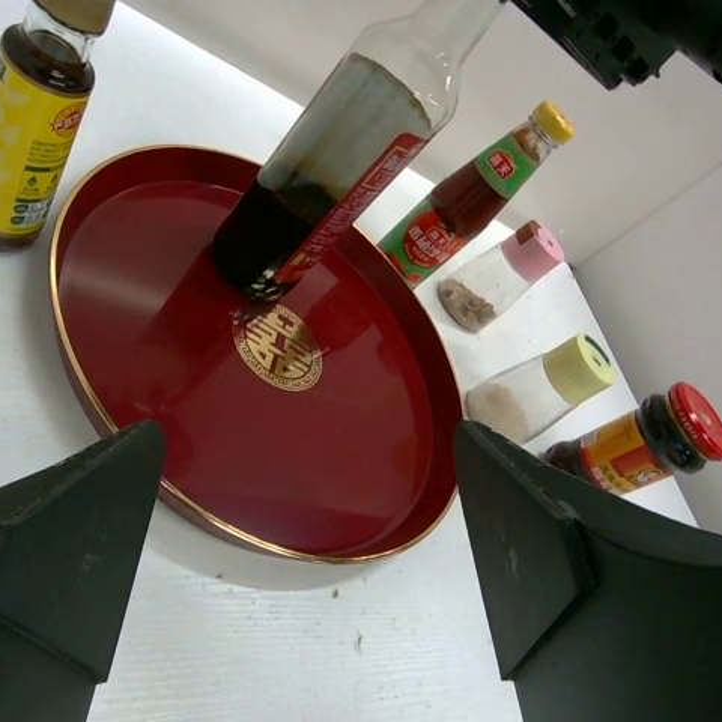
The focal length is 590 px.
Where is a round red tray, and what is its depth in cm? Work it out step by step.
Position in the image: (307, 412)
Edges: (86, 177), (422, 538)
Size in pixels = sqrt((422 - 86)^2 + (538 - 177)^2) = 493 px
Physical size: about 28.5 cm
Depth = focal length * physical size / size in pixels = 590 * 28.5 / 493 = 34.1 cm
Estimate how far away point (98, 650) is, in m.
0.109
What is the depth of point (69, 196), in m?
0.313
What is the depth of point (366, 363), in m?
0.439
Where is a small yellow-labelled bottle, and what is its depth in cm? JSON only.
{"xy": [39, 86], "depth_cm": 23.6}
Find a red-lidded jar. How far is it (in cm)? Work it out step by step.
Position in the image: (674, 432)
Edges: (623, 417), (654, 482)
Size in pixels = sqrt((654 - 623)^2 + (482 - 417)^2) = 72 px
Physical size: about 5.5 cm
Depth = focal length * physical size / size in pixels = 590 * 5.5 / 72 = 45.1 cm
